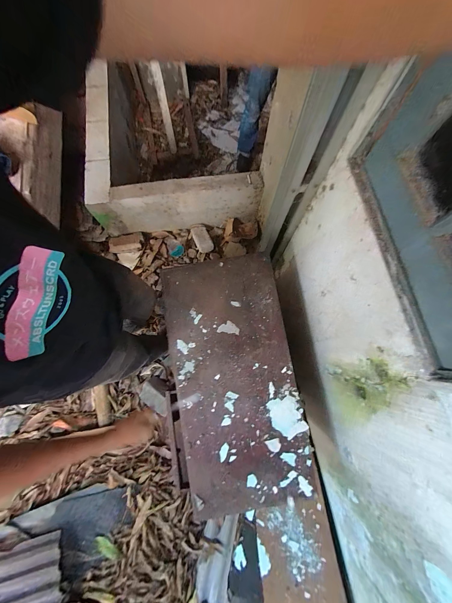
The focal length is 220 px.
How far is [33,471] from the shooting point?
0.380 meters

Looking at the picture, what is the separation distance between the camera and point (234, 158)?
6.818 ft

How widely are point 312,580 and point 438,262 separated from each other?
4.950 feet

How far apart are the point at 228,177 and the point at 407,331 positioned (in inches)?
48.62

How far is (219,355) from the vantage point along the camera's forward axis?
2.720 ft

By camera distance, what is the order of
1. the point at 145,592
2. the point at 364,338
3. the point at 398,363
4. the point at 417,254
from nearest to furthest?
1. the point at 417,254
2. the point at 398,363
3. the point at 364,338
4. the point at 145,592

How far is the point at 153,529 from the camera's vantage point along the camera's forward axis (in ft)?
3.842

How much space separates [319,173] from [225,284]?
47.7 cm

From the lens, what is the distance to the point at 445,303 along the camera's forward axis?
0.405m

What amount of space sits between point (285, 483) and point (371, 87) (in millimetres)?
1101

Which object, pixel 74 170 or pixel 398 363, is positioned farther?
pixel 74 170

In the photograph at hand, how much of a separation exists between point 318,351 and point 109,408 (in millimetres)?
1179

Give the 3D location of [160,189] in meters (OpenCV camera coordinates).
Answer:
(-0.377, -0.643, 1.281)

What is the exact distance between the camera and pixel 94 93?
149.4 cm

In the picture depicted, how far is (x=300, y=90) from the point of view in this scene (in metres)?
0.774

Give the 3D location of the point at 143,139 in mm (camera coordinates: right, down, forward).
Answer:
(-799, -1565, 2152)

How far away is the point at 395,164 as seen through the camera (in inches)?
18.55

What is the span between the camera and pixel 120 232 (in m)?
1.538

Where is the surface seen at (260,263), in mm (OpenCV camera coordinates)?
(134, -147, 860)

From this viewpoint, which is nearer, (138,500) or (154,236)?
(138,500)

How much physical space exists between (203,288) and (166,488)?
113.2 centimetres

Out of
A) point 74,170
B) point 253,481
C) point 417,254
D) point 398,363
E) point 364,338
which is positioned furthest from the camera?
point 74,170

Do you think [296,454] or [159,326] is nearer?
[296,454]
